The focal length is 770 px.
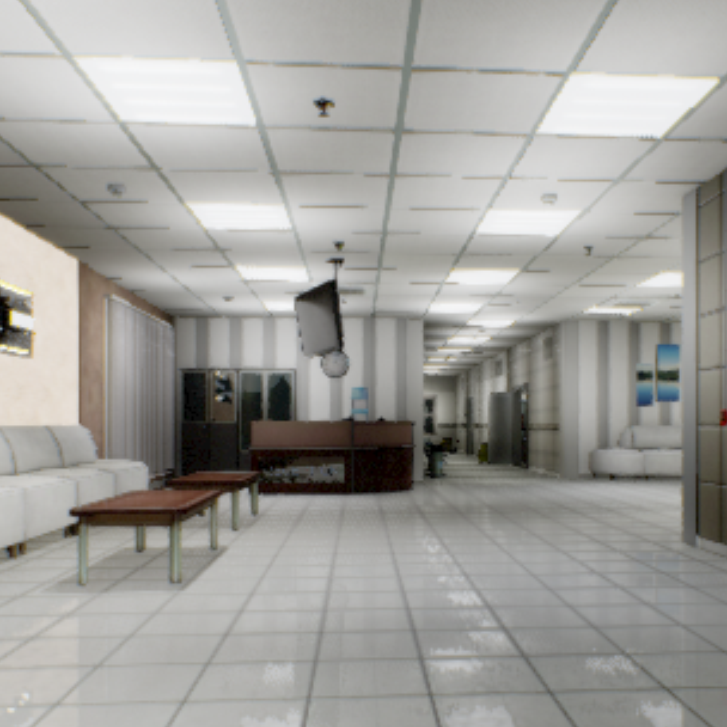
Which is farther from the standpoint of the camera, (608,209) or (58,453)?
(58,453)

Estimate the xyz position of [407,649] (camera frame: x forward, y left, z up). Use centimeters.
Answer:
(370, -23, -144)

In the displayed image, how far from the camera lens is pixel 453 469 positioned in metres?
19.0

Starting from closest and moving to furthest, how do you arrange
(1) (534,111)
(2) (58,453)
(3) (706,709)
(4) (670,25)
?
(3) (706,709), (4) (670,25), (1) (534,111), (2) (58,453)

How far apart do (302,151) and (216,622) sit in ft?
12.3

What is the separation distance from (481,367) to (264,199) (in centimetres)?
1962

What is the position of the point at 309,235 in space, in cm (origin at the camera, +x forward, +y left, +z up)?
(898, 58, 142)

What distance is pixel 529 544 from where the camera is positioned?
6990mm

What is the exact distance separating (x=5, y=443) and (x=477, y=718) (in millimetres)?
6393

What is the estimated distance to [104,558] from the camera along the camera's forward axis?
21.3 feet

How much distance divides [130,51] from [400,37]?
1.58 m

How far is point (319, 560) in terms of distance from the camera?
20.5 ft

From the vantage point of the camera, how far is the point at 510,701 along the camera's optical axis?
116 inches

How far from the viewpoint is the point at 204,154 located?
6406 mm

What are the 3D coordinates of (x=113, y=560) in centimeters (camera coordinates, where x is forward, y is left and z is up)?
(636, 204, -166)

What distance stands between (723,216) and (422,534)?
4.08 meters

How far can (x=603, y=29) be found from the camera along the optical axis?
429 cm

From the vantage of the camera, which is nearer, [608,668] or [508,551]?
[608,668]

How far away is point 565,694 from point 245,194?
568cm

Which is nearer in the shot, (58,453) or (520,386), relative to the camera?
(58,453)

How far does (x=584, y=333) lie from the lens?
1577cm

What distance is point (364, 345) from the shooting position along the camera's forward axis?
15735 mm

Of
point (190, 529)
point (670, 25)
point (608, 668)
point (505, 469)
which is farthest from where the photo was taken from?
point (505, 469)
